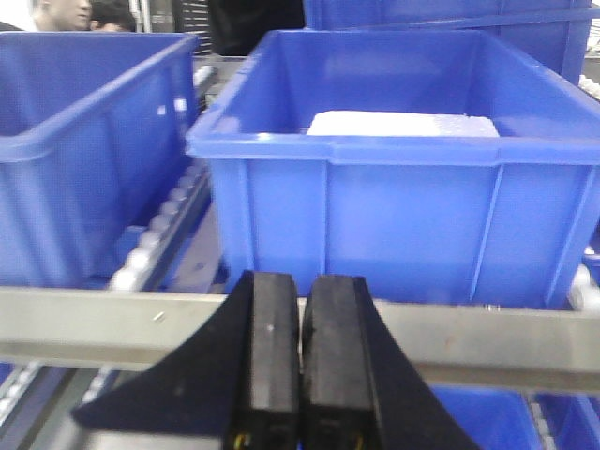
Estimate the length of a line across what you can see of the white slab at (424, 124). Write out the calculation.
Real size ≈ 23.8 cm
Endpoints: (311, 122), (494, 126)
Apparent size = √((494 − 311)² + (126 − 122)²) = 183 px
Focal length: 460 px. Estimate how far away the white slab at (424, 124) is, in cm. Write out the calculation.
Depth = focal length × real size / apparent size = 460 × 23.8 / 183 = 59.8 cm
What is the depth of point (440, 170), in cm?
36.4
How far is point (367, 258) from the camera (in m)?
0.423
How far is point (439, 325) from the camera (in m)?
0.425
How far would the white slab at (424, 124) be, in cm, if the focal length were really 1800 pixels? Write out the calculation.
Depth = focal length × real size / apparent size = 1800 × 23.8 / 183 = 234.1 cm
